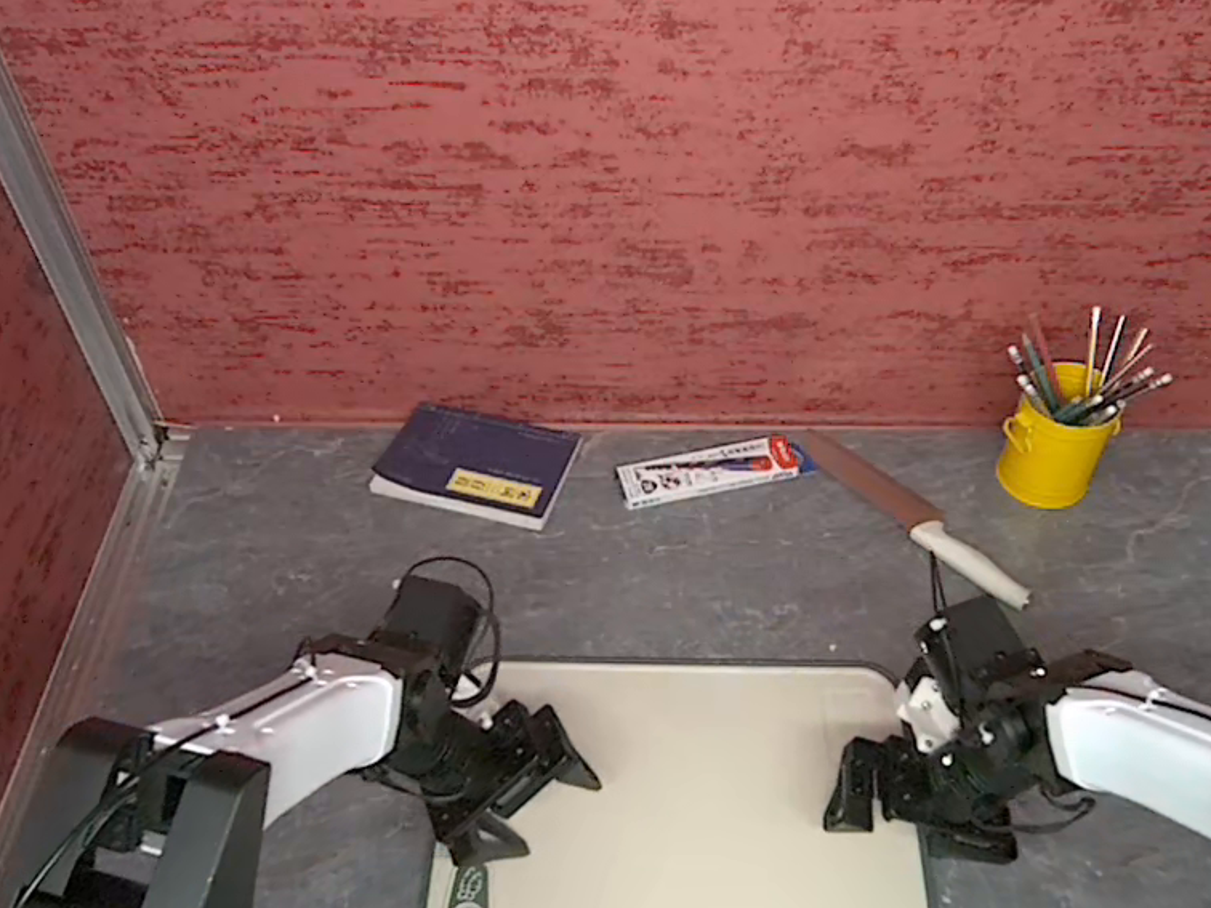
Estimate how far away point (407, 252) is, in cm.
109.5
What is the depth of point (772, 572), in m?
1.121
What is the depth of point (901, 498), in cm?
118.4
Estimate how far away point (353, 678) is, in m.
0.664
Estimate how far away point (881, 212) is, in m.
1.061
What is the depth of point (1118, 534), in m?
1.157
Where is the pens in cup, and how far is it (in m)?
(1109, 383), 1.112 m
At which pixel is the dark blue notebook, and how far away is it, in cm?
(505, 473), 118.2 cm
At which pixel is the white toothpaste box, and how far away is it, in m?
(654, 482), 1.173 m
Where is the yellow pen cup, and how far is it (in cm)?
(1045, 458), 113.3 cm
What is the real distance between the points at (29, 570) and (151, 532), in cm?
12.8
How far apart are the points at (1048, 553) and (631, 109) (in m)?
0.579
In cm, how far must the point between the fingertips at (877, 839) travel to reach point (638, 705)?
23.7
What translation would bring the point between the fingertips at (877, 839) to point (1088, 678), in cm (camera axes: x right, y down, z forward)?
7.9, -15.7, -23.7
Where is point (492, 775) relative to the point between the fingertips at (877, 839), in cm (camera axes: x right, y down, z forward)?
-29.4, -7.0, -9.5
